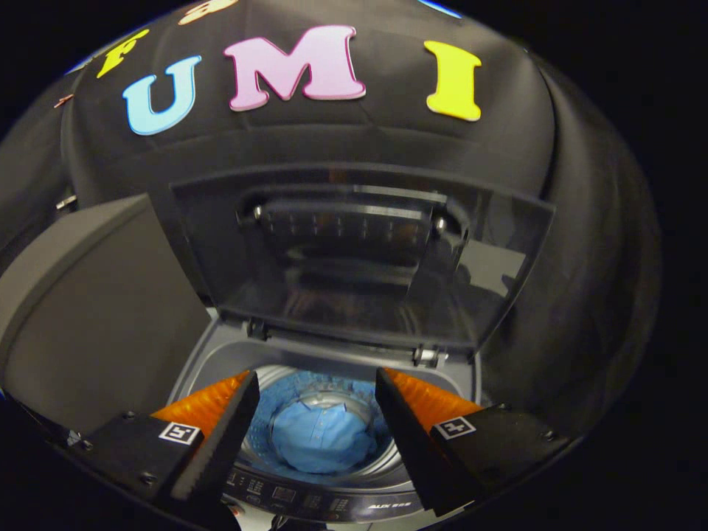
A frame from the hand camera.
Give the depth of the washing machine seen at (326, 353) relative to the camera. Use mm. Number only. 277
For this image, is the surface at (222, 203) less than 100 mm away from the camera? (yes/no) no
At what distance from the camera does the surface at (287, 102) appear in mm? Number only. 475
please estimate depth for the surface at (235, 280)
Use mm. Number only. 254
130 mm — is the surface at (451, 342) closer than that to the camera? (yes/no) no
